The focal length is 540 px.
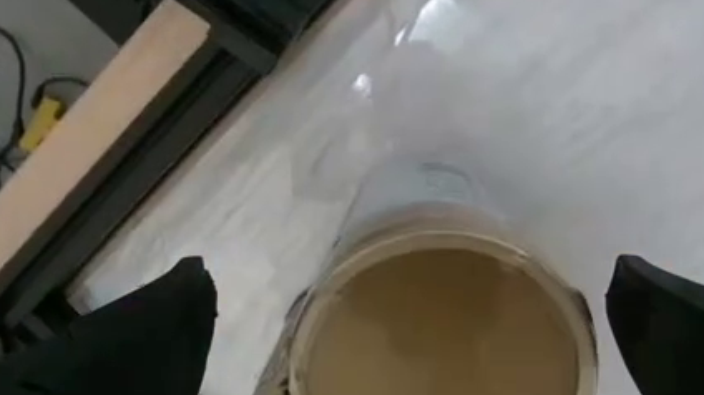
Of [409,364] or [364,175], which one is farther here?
[364,175]

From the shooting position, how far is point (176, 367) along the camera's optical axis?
0.087 meters

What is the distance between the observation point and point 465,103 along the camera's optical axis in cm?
20.0

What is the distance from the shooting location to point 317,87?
0.203 metres

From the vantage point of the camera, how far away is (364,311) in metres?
0.104

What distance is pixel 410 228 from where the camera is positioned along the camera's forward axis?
10.2 centimetres

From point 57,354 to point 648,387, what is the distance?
0.093m

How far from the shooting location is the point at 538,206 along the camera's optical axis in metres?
0.205

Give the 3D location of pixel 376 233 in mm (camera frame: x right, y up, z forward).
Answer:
(5, -7, 108)

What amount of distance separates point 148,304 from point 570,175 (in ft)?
0.547

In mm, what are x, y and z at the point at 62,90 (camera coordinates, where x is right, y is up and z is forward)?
(-598, 221, 1113)

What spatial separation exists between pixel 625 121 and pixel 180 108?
16.3cm

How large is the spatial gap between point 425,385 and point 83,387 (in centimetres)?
6.4

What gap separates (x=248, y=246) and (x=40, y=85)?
1.111 metres

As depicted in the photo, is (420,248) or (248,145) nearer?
(420,248)

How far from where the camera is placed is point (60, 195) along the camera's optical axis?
0.205 m

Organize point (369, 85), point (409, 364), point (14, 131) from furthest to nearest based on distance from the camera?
point (14, 131) → point (369, 85) → point (409, 364)

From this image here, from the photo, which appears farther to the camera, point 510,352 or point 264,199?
point 264,199

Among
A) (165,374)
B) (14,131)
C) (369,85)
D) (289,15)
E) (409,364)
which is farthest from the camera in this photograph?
(14,131)

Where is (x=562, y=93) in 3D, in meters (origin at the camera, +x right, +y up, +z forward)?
(0.078, 0.038, 0.196)

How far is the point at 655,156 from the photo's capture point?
0.198 m

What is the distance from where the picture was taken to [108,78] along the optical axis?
0.201 meters

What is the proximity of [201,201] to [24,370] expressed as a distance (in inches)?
6.13
